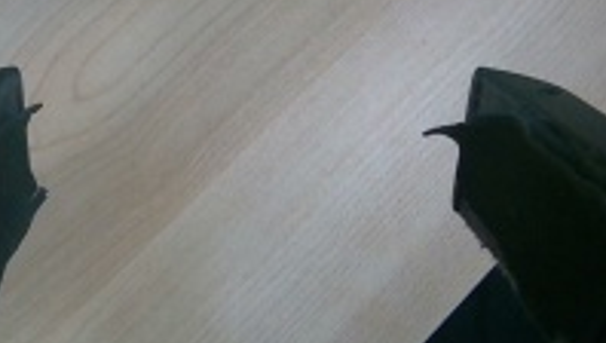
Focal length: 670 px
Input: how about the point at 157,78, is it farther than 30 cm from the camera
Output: No
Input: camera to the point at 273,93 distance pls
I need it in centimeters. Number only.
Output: 20.8
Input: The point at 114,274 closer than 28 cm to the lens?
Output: Yes
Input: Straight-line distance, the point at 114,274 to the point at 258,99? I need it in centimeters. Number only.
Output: 6.9
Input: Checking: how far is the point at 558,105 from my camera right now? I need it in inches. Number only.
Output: 3.8
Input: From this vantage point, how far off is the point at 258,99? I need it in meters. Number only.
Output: 0.206
